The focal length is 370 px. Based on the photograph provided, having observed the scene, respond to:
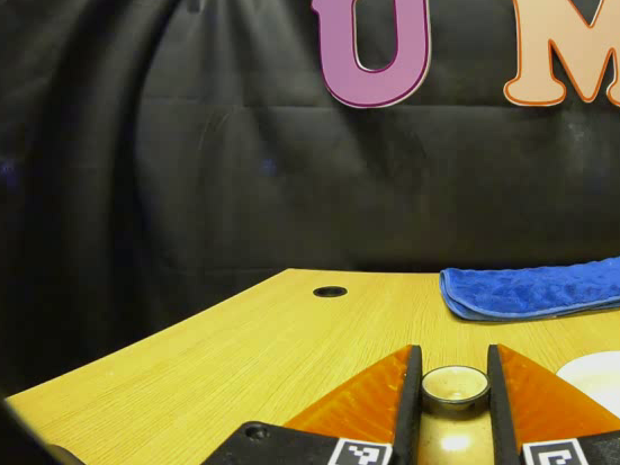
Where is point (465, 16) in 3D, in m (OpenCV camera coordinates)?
(0.254, -0.464, 0.517)

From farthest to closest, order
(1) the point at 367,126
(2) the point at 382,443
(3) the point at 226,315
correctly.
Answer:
1. (1) the point at 367,126
2. (3) the point at 226,315
3. (2) the point at 382,443

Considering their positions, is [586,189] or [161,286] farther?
[161,286]

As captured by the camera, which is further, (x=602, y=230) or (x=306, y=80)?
(x=306, y=80)

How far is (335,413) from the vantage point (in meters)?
0.100

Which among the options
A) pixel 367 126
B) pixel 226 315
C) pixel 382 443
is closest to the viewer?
pixel 382 443

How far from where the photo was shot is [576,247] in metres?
0.524

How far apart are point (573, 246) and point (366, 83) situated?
526mm

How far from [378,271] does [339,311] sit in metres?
0.230

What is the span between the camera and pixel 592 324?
306 millimetres

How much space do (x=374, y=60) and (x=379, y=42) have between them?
4.4cm

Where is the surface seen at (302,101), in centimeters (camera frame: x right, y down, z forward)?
(-3.0, -28.5, 67.6)

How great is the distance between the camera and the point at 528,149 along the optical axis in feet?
1.724

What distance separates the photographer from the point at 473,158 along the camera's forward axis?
1.872ft

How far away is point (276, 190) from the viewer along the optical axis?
0.731m

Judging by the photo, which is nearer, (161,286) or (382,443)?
(382,443)

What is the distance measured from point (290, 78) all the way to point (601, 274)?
0.693 meters

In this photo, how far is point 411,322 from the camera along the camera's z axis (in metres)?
0.419

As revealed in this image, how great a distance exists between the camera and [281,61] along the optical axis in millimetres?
666

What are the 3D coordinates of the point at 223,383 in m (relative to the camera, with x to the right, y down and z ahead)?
(-0.090, 0.150, 0.297)

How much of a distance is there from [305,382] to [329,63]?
2.038ft

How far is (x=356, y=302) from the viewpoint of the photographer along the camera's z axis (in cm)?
52.2

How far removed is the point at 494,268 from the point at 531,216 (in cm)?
13.1
